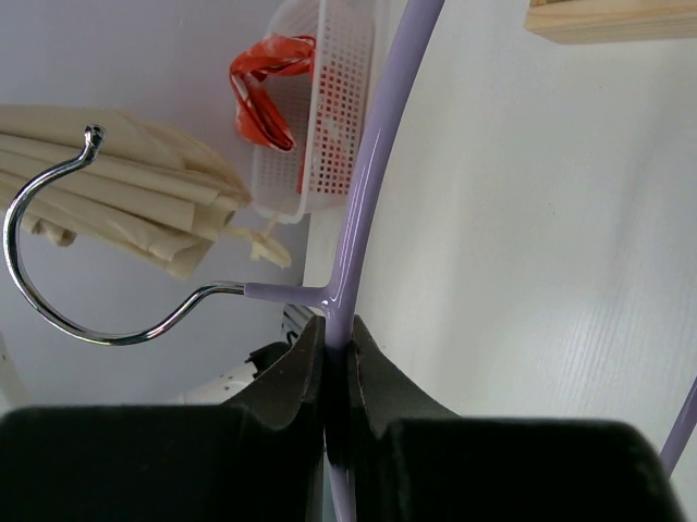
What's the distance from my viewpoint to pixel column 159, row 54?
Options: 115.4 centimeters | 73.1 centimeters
73.1 centimeters
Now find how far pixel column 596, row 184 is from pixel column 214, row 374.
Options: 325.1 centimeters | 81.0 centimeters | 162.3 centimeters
81.0 centimeters
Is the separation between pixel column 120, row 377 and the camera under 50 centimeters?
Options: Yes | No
No
